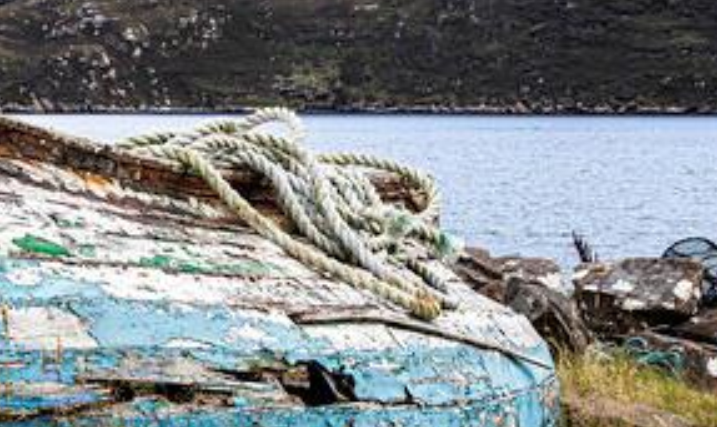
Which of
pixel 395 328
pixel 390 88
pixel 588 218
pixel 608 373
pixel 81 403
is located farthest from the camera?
pixel 588 218

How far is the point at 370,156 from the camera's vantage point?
21.3 ft

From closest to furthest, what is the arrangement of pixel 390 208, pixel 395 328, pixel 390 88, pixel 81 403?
pixel 81 403, pixel 395 328, pixel 390 208, pixel 390 88

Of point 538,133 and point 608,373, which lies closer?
point 608,373

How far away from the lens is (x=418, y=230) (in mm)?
6028

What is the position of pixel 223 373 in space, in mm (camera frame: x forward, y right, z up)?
(4172, -421, -500)

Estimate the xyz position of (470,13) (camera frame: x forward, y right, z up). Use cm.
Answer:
(917, 75, 135)

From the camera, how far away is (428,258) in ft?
19.6

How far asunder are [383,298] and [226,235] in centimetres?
64

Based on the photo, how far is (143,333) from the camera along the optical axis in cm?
412

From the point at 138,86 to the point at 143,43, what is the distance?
1.00ft

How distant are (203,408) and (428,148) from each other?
7.11 meters

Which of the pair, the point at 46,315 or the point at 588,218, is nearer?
the point at 46,315

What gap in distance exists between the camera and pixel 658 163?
1297cm

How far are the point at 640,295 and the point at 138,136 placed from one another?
20.8 ft

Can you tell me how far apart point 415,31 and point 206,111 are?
177cm

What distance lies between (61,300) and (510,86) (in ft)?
21.3

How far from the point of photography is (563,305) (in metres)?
9.78

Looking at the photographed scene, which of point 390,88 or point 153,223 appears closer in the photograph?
point 153,223

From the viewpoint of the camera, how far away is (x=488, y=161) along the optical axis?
14.6 meters

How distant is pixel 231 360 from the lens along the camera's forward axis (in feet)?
13.8

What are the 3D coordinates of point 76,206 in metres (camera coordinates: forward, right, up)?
(4.64, -0.99, 0.03)

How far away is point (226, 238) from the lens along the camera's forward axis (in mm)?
5043
